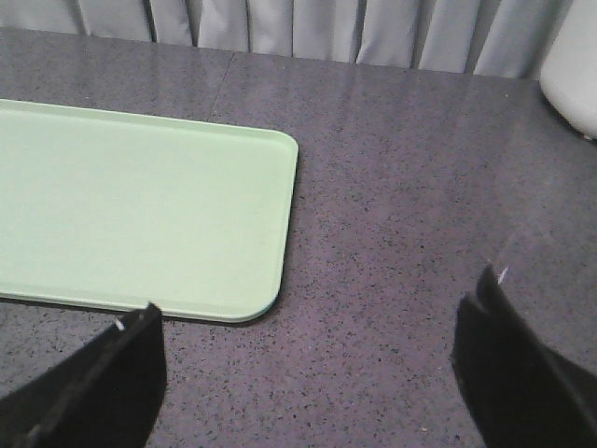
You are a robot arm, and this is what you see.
[INFO] the light-green tray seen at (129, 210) left or right of hand: left
[INFO] the light-green tray depth along approach from the fingertips: 29.5 centimetres
